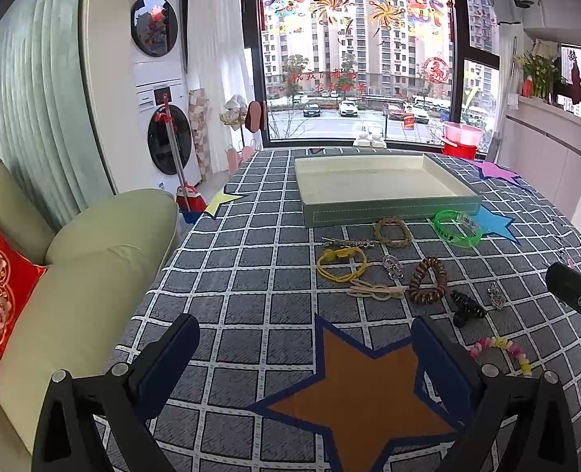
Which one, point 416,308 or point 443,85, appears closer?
point 416,308

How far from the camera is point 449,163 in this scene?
1.727ft

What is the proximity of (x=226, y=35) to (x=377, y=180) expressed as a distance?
79.48 inches

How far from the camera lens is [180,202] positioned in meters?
1.431

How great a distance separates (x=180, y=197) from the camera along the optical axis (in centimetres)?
141.8

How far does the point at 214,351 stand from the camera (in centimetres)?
19.0

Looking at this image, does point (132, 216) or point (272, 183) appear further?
point (132, 216)

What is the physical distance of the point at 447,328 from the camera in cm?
18.2

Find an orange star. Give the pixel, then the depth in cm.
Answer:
[362,405], 14.2 cm

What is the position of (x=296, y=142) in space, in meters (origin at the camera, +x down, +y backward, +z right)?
(-0.835, -2.145, 0.049)

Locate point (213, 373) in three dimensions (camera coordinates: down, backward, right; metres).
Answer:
(0.108, -0.172, -0.062)

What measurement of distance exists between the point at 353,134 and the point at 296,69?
772mm

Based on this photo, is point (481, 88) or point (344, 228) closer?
point (344, 228)

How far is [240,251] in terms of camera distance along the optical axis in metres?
0.300

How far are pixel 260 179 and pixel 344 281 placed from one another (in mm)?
308

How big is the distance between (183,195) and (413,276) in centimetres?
139.5

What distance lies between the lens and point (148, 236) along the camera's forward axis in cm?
52.4

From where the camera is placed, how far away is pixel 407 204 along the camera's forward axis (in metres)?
0.310
